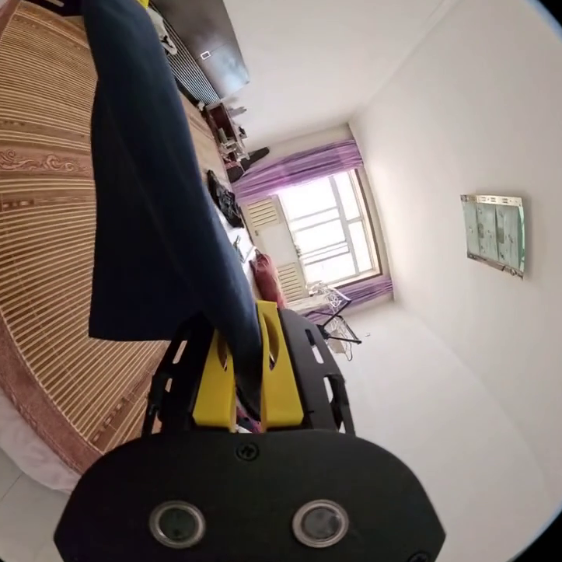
Could you estimate how far the surface at (251, 214) is from the camera? Roughly is fine.
I'd estimate 4.3 meters.
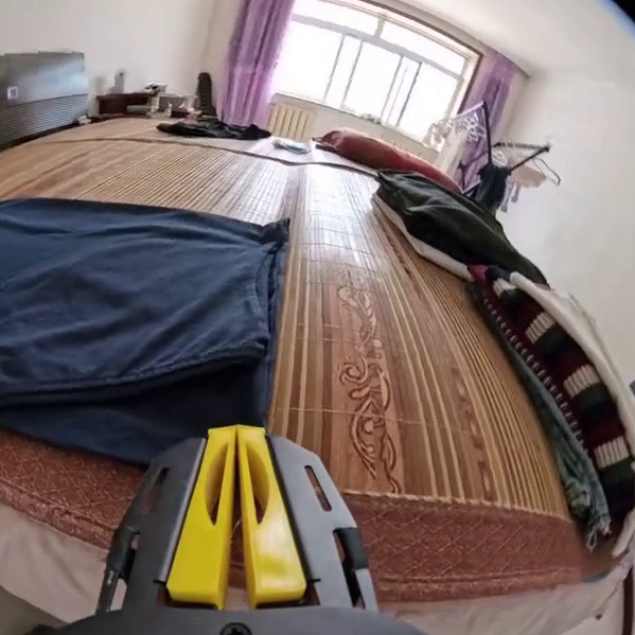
Could you estimate how far the surface at (489, 501) is from the camera? Roughly is fine.
I'd estimate 0.2 meters.
